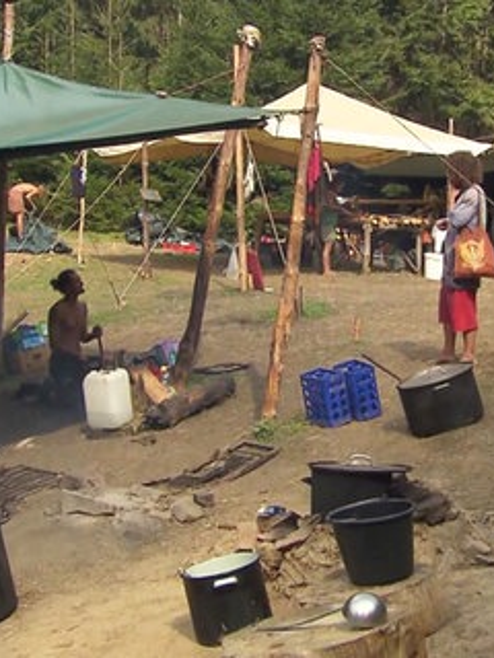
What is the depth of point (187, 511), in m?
6.21
